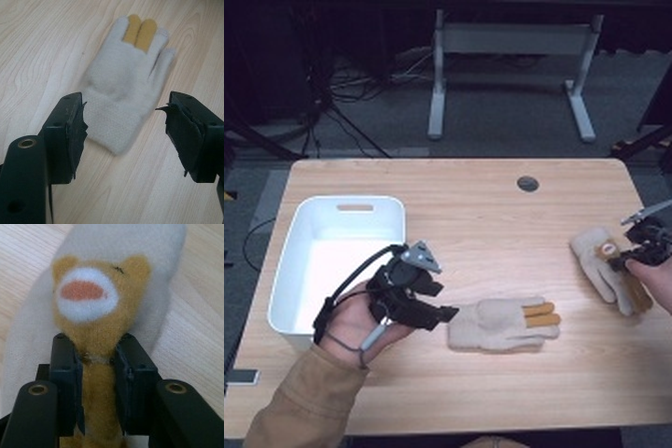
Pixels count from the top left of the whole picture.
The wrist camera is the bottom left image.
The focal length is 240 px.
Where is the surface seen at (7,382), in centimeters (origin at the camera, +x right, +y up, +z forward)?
(-6.7, -3.0, 14.5)

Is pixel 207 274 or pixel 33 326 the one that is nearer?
pixel 33 326

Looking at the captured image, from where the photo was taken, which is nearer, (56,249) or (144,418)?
(144,418)

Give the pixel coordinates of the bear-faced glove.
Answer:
[97, 300]

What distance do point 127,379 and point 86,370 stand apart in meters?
0.024

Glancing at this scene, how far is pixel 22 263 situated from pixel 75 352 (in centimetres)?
10.9

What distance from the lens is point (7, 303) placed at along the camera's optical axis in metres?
0.158

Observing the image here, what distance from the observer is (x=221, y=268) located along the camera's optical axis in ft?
0.640

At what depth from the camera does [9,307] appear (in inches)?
6.21

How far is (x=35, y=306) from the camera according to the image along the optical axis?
0.508ft

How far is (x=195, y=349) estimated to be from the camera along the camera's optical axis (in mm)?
181

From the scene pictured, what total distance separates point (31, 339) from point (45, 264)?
5.8 cm

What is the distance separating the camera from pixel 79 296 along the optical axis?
0.092 m

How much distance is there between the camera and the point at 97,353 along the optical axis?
3.76 inches

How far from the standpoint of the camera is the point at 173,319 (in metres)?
0.181

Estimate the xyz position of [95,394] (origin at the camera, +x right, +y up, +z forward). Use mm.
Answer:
(-7, -23, 94)

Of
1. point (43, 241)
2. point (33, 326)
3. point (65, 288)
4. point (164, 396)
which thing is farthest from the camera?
point (43, 241)

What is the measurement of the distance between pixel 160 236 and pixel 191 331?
0.073 metres
